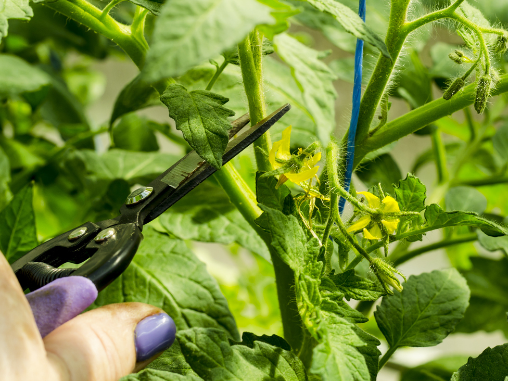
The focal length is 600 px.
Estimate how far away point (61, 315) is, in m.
0.194
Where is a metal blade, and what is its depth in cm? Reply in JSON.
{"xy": [202, 168], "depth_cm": 22.2}
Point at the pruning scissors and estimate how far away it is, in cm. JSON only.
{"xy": [131, 220], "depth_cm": 22.6}
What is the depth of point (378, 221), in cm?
20.7
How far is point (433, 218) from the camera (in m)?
0.210
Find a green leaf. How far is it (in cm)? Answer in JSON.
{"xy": [481, 223], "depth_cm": 20.2}
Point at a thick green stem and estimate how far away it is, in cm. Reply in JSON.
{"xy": [454, 104], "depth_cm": 23.1}
